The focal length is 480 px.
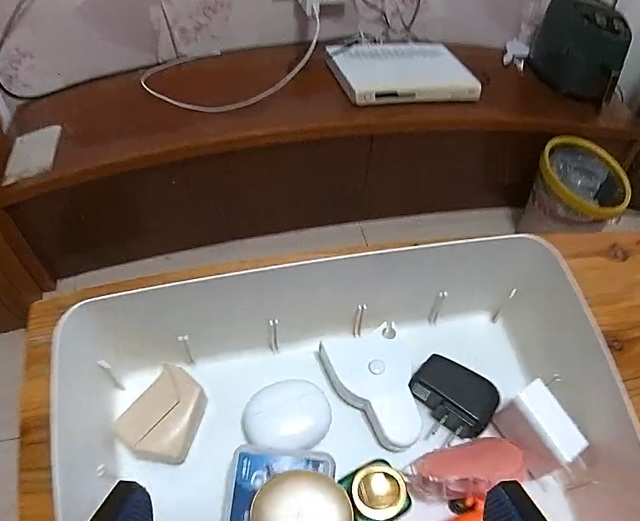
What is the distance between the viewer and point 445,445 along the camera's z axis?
0.927ft

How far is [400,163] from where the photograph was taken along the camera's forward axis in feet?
3.673

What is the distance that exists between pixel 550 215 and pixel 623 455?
0.990 metres

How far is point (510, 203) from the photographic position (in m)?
1.341

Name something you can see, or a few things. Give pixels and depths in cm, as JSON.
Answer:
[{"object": "low TV cabinet", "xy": [313, 137], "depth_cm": 97.5}, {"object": "black charger", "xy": [455, 395], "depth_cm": 28.4}, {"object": "white bin", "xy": [605, 353], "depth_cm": 24.0}, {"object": "white set-top box", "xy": [401, 72], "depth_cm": 104.6}, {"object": "yellow-rimmed waste bin", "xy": [578, 183], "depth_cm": 108.7}, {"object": "white plug", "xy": [544, 435], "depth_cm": 24.9}]

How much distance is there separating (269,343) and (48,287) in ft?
3.422

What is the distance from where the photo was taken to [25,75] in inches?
39.98

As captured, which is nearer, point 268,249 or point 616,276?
point 616,276

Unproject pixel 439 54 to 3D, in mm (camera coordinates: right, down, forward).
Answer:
(302, -546, 1125)

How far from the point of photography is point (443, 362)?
0.983 ft

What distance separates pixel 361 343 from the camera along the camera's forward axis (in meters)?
0.319

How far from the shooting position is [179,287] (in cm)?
25.4

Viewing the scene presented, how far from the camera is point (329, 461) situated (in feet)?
0.812

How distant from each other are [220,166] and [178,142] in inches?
4.60

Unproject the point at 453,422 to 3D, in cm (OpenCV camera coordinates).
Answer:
(8.7, 10.2, 28.5)

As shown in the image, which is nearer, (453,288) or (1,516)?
(453,288)

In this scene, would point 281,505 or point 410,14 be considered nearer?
point 281,505

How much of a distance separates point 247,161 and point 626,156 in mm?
1098
